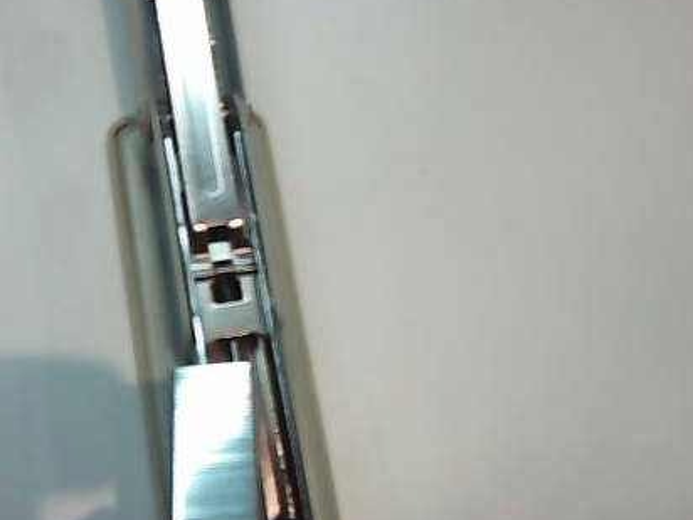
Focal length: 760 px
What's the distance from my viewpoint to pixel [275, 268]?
17.7 cm

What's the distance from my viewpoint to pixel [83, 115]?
18.2 cm

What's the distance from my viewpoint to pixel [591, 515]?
18.5 cm

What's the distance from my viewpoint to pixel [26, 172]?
17.5 cm

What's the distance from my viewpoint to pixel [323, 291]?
18.5 cm

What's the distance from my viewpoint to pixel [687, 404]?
20.0 cm

